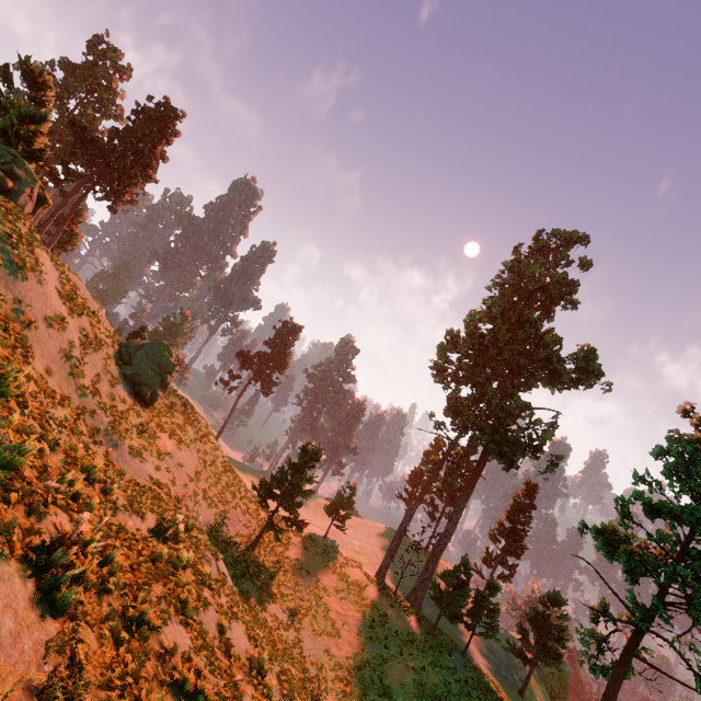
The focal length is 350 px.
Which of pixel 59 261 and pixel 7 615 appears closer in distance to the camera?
pixel 7 615

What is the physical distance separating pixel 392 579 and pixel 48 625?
1516 inches

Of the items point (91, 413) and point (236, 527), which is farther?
point (236, 527)

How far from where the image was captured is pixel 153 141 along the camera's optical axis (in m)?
40.2

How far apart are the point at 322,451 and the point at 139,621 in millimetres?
21076

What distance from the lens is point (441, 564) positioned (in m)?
46.6

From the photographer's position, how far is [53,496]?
614 cm

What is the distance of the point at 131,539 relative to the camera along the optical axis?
8.64m

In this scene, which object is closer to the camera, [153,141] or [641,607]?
[641,607]

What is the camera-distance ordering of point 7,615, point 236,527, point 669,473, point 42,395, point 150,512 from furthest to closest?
point 236,527, point 669,473, point 150,512, point 42,395, point 7,615

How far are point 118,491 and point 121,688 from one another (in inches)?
283

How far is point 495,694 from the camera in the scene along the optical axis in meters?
25.0

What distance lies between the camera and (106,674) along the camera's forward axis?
15.7 feet

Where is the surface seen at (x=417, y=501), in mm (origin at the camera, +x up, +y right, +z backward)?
(-14771, 6606, -34375)

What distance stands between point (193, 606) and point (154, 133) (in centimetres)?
4908

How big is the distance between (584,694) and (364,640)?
7450cm

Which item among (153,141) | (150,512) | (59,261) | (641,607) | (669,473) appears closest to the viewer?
(150,512)

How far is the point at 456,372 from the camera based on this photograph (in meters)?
35.1

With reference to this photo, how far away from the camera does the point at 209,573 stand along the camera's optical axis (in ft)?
38.3

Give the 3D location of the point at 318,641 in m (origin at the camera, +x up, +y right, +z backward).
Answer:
(-17.22, -1.91, -20.75)

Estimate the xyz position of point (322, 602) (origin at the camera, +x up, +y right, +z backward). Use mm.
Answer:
(-17366, -1921, -24109)

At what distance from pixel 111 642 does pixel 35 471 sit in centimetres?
387

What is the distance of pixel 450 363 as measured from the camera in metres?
35.1
